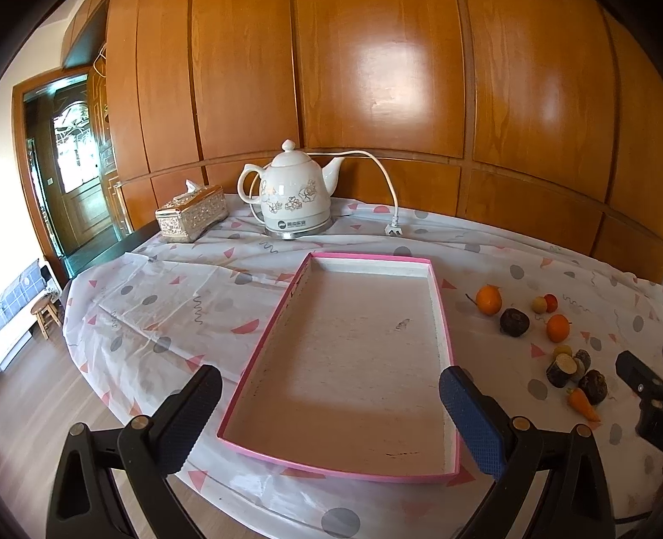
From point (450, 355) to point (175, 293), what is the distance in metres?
0.419

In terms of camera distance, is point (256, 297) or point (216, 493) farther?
point (256, 297)

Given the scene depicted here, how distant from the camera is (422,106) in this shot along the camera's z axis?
438 millimetres

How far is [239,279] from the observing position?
405mm

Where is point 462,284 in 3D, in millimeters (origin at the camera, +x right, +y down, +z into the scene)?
(205, 20, 369)

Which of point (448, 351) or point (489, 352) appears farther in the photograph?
point (489, 352)

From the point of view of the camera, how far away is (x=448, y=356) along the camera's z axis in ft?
0.719

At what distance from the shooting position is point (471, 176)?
18.73 inches

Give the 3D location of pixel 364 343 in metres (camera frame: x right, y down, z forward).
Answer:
(0.037, 0.080, 0.276)

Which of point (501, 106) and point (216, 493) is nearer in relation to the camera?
point (216, 493)

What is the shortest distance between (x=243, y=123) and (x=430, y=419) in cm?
75.8

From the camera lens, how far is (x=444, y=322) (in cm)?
25.7

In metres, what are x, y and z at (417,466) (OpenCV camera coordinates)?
(0.069, 0.155, 0.155)

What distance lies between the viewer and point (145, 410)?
0.687ft

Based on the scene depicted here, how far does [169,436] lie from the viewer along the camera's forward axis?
0.056m

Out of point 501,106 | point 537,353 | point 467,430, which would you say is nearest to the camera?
point 467,430

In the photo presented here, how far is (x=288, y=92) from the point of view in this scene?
0.525 metres

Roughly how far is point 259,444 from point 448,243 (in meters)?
0.416

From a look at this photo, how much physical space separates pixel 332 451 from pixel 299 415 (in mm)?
46

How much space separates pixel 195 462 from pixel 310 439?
0.395 ft

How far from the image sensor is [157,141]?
2.458ft

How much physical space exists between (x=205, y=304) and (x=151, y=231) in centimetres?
55.3

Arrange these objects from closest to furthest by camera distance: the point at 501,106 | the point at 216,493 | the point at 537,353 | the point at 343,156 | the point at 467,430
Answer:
the point at 467,430 → the point at 216,493 → the point at 537,353 → the point at 501,106 → the point at 343,156
